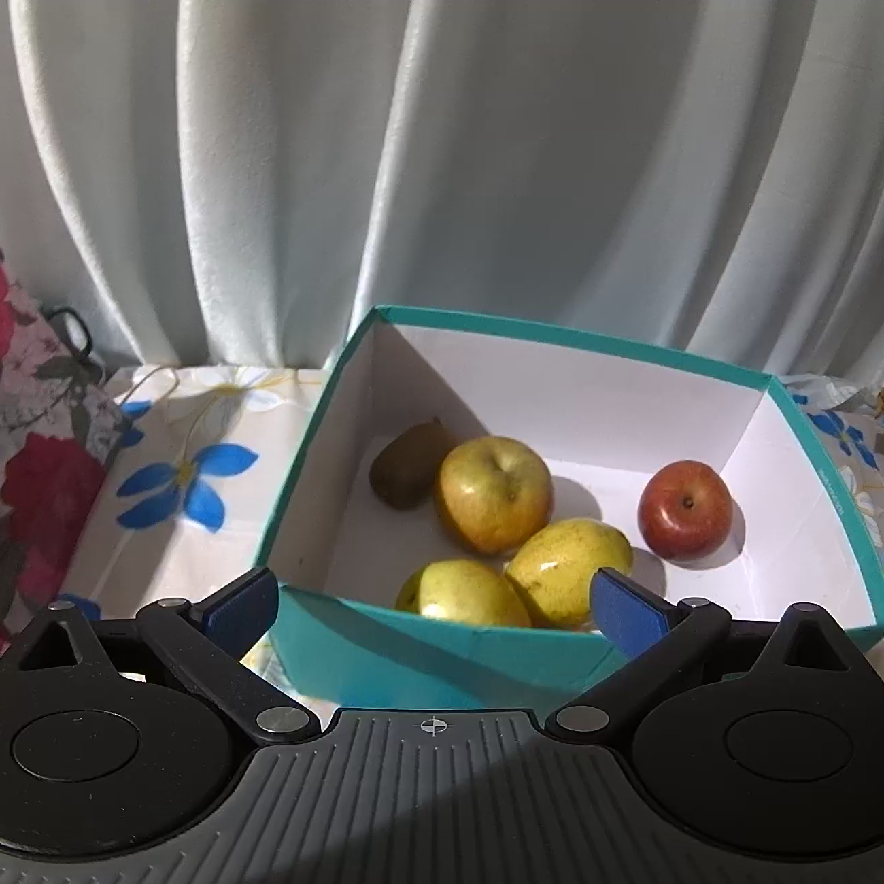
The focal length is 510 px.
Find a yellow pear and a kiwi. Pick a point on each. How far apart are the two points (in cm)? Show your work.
Yellow pear: at (462, 590), depth ≈ 22.1 cm
Kiwi: at (405, 468), depth ≈ 31.3 cm
Difference in the image plane ≈ 5.9 cm
Depth difference = 31.3 - 22.1 = 9.2 cm
Total distance = √(difference in the image plane² + depth difference²) = √(5.9² + 9.2²) = 10.9 cm
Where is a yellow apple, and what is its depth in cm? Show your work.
Position in the image: (492, 489)
Edge pixels: (447, 529), (538, 455)
Apparent size = √((538 - 447)² + (529 - 455)²) = 117 px
Actual size ≈ 6.8 cm
Distance = focal length · actual size / apparent size = 510 · 6.8 / 117 = 29.6 cm
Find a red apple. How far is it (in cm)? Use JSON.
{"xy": [685, 508], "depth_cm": 28.4}
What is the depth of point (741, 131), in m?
0.31
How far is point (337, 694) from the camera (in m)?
0.22
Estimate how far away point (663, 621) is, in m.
0.09
